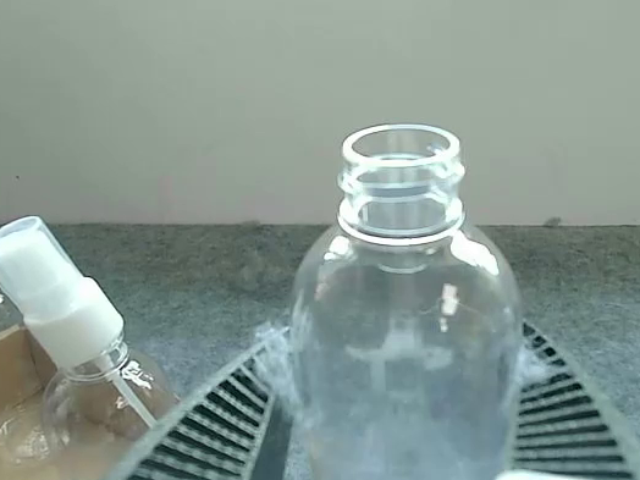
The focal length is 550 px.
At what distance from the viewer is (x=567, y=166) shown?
18.24 inches

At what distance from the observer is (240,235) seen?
459 mm

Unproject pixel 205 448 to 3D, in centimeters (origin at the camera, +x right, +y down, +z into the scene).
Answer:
(-1.9, 3.5, 9.3)

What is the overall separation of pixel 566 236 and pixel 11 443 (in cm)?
42.1

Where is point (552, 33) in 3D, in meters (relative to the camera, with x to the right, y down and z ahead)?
(0.173, -0.154, 0.412)

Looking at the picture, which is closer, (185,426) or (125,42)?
(185,426)

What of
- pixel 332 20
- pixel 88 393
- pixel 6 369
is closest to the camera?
pixel 88 393

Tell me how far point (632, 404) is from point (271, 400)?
0.879 ft

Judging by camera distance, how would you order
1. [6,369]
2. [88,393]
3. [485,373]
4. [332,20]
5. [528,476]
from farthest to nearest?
[332,20] → [6,369] → [88,393] → [485,373] → [528,476]

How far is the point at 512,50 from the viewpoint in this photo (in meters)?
0.417

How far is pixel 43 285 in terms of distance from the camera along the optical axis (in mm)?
153

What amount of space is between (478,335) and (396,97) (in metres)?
0.353

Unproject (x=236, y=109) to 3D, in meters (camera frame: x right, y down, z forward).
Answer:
(-0.065, -0.101, 0.432)

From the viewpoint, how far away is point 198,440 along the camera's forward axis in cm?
9.3

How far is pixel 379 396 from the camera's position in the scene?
107 mm

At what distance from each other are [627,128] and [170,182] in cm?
37.6

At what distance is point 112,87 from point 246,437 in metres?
0.385

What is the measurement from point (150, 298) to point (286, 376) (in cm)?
28.7

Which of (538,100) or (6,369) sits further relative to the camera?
(538,100)

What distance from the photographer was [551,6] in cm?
40.3

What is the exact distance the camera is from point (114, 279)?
399 mm

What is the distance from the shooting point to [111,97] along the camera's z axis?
16.74 inches

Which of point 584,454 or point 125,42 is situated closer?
point 584,454
